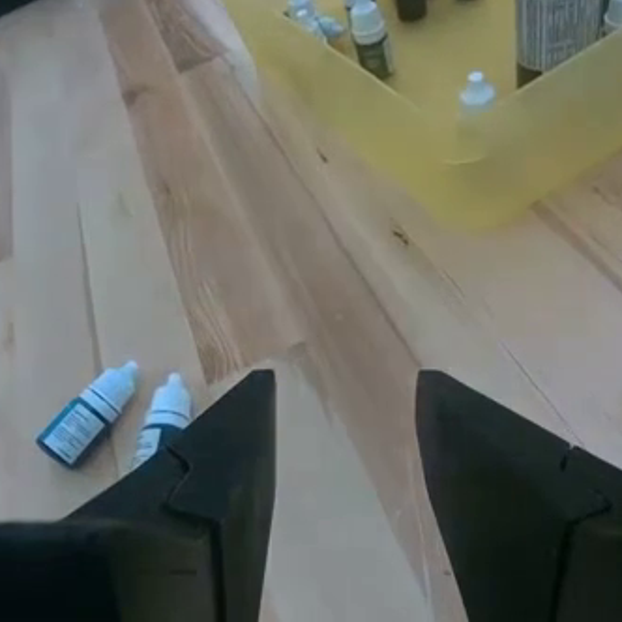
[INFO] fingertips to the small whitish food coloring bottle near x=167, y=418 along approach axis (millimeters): 99
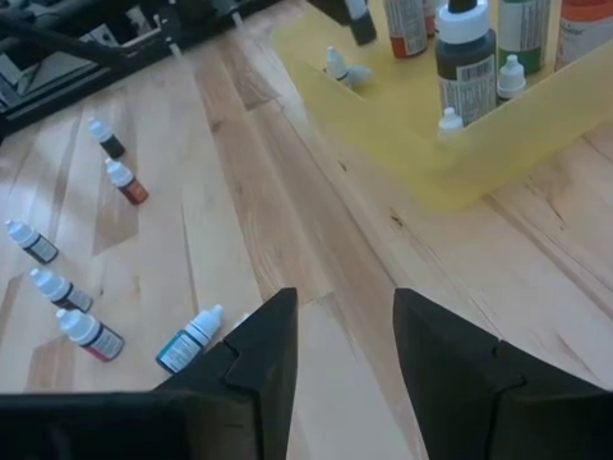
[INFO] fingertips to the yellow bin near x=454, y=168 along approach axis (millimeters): 133
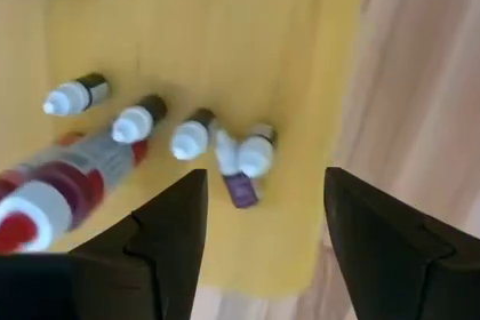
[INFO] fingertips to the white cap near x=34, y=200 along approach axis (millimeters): 39
